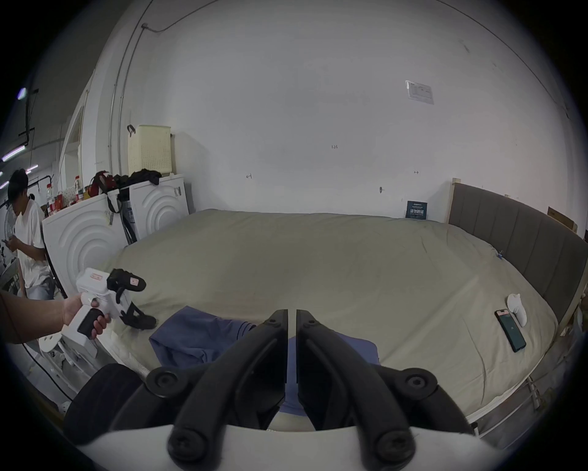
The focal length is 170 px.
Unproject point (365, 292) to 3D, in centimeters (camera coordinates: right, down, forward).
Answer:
(19.3, 15.3, 42.8)

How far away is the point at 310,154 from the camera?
3.703 feet

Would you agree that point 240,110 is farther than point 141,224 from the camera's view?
Yes

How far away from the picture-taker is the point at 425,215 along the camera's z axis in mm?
1090

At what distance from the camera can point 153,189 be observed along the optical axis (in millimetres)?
956

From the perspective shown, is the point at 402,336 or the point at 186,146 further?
the point at 186,146

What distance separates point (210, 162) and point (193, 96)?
28.26 inches

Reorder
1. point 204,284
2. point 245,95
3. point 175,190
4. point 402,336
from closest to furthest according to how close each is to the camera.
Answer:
1. point 402,336
2. point 204,284
3. point 245,95
4. point 175,190

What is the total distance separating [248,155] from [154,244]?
0.904 m

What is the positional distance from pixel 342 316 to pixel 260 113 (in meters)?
1.354

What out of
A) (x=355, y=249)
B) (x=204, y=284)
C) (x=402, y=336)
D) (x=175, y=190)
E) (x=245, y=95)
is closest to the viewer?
(x=402, y=336)

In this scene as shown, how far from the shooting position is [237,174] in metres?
1.286

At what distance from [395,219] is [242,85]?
153.9 cm

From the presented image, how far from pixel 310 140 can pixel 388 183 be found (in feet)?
2.045

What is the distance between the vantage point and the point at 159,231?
35.91 inches

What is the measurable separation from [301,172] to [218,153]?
71.9cm

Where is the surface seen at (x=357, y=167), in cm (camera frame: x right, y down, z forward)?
(43.7, -47.2, 109.9)

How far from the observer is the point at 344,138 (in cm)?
104.3

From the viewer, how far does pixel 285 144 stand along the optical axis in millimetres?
1136

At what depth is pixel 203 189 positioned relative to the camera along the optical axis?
139.7 centimetres

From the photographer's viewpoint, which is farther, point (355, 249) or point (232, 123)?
point (232, 123)

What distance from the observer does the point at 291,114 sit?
1042mm

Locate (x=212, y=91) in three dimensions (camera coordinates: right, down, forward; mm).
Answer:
(-700, -1236, 1042)
